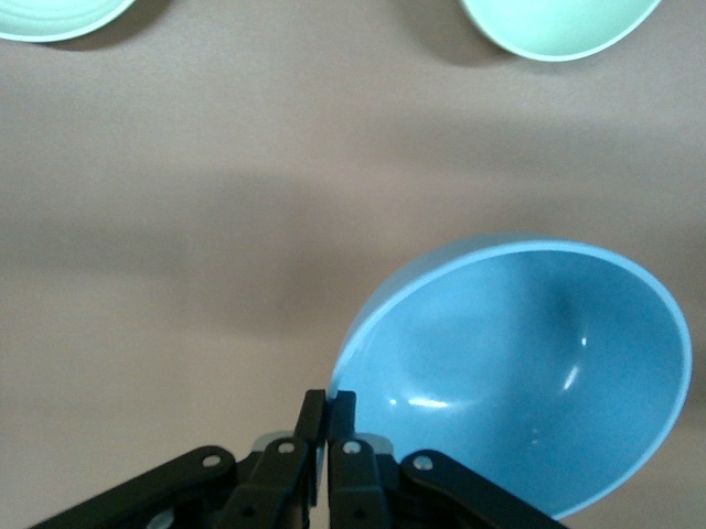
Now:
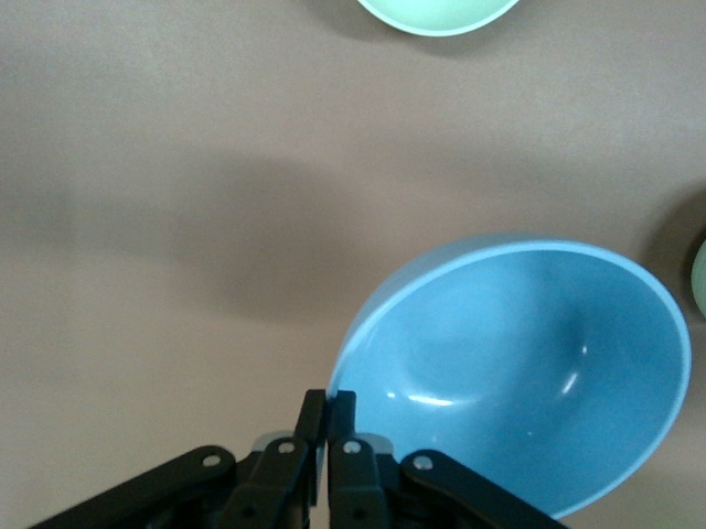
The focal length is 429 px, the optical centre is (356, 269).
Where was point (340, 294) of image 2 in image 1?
hidden
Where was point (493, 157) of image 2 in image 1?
[595, 166]
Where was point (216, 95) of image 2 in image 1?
[326, 133]
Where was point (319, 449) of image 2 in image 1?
on the gripper
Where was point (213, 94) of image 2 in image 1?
[323, 132]
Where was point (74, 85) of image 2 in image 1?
[189, 137]
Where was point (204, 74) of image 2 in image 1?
[314, 114]
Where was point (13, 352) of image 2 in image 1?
[131, 396]
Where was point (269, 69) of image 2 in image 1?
[377, 104]
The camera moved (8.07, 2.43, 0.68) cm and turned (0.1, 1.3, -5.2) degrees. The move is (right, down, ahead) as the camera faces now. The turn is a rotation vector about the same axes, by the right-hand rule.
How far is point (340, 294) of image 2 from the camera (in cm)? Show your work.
Match in image 1: hidden, so can't triangulate
Estimated depth: about 37.1 cm
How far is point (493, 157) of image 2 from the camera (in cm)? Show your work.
Match in image 1: (595, 166)
Lens distortion: small
Corrected for the turn = (595, 166) rotated by (-0.1, -1.3, 5.2) degrees = (590, 189)
Disparity in x = 590 - 493 = 97 px
Pixels from centre = 590 - 356 = 234 px
Depth = (focal length * move right - pixels from centre * move ahead) / disparity = (429 * 8.07 - 234 * 0.68) / 97 = (3462.03 - 159.12) / 97 = 3302.91 / 97 = 34.1 cm
